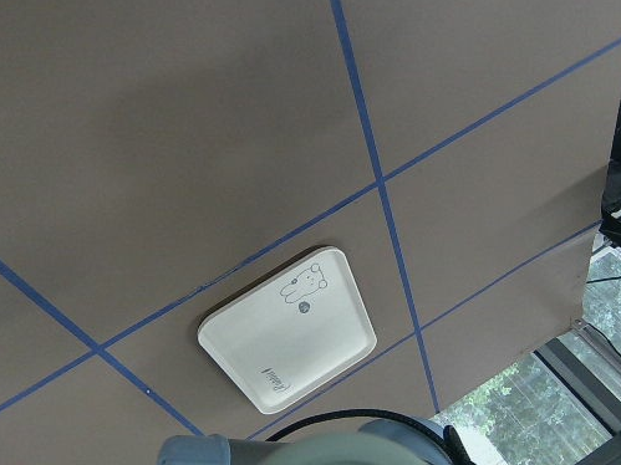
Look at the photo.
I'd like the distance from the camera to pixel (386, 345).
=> Pixel (386, 345) appears at a camera distance of 39.8 inches.
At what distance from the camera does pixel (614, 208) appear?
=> The depth of pixel (614, 208) is 48.0 inches.
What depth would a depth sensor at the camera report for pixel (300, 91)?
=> The distance between the lens and pixel (300, 91) is 22.9 inches.
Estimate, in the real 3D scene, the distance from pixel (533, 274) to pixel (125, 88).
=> From pixel (533, 274) to pixel (125, 88) it is 34.0 inches.
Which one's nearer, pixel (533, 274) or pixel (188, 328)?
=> Between pixel (533, 274) and pixel (188, 328), the lens is nearest to pixel (188, 328).
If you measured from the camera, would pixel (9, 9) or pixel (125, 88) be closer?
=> Pixel (9, 9) and pixel (125, 88) differ in depth, and the closer of them is pixel (9, 9).
